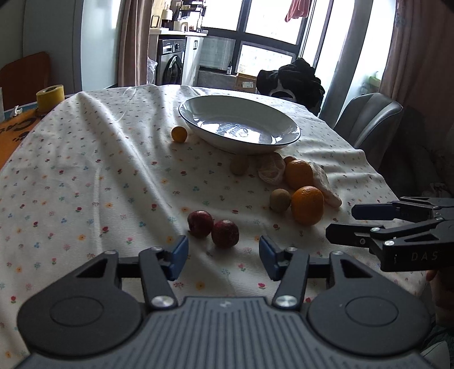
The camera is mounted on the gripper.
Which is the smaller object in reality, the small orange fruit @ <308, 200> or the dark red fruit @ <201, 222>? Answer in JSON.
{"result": "dark red fruit"}
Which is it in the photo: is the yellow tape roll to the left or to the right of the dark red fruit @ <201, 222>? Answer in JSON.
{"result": "left"}
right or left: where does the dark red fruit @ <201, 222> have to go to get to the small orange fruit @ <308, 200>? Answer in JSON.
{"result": "right"}
